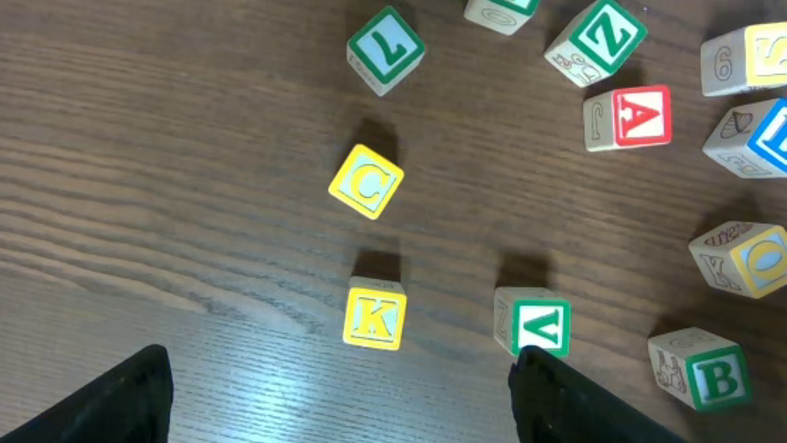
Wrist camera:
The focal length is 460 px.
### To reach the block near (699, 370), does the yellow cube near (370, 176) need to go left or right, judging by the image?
Right

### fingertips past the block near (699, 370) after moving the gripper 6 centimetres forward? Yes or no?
No

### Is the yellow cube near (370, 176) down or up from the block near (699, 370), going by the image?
Up

